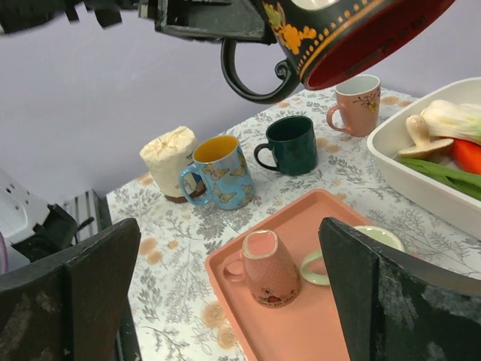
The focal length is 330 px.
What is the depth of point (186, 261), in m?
0.55
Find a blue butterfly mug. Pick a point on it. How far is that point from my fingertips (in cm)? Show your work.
Where the fingertips would meet: pixel (229, 224), depth ≈ 14.9 cm
Blue butterfly mug: pixel (223, 173), depth ≈ 55.6 cm
Ahead = object depth - fingertip depth = 55.6 - 14.9 = 40.7 cm
Right of the fingertips ≈ -1.2 cm
Down from the fingertips ≈ -3.7 cm
Straight-line distance = sqrt(ahead^2 + right^2 + down^2) = sqrt(40.7^2 + (-1.2)^2 + (-3.7)^2) = 40.9 cm
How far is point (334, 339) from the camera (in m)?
0.36
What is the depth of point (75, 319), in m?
0.09
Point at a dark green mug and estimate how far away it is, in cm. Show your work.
Location: (292, 143)
Edge pixels: (280, 118), (288, 175)
Size in pixels = sqrt((288 - 280)^2 + (175 - 118)^2) = 58 px
True size ≈ 11.1 cm
Distance = focal length * true size / size in pixels = 330 * 11.1 / 58 = 63.2 cm
